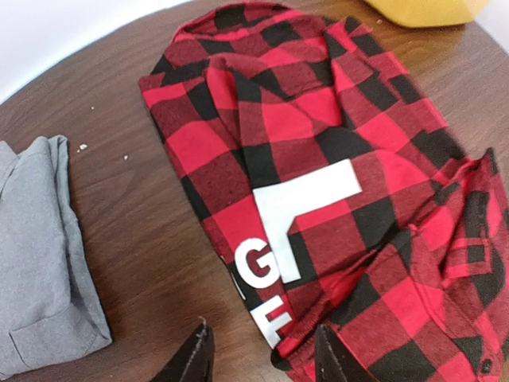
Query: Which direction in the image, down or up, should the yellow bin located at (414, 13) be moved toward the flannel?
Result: down
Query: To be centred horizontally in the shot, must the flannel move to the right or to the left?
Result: left
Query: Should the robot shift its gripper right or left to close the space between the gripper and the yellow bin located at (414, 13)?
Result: right
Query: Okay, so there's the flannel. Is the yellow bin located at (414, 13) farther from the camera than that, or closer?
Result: farther
